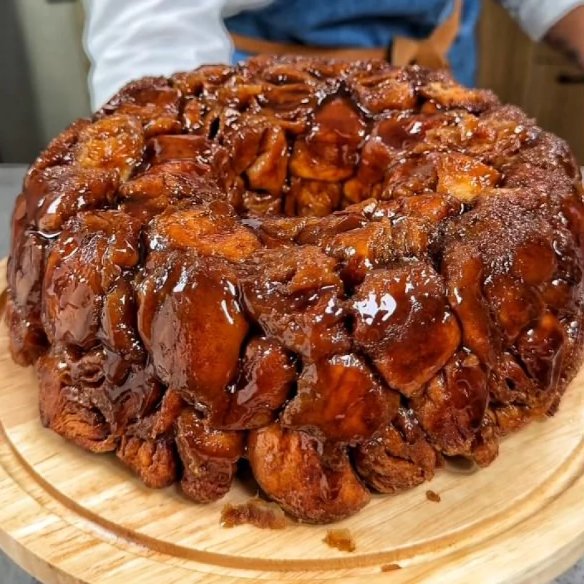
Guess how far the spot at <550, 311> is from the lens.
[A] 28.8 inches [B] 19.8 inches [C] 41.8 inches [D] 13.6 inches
[B]
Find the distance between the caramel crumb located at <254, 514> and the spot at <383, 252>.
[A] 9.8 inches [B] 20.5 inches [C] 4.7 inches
[C]
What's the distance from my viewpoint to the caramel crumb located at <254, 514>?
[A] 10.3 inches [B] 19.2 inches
[B]
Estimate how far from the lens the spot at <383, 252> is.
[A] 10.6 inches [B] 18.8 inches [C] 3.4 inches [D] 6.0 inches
[B]
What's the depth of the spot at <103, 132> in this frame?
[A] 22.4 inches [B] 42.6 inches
[A]
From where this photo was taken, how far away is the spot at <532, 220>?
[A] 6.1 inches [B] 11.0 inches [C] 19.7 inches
[C]
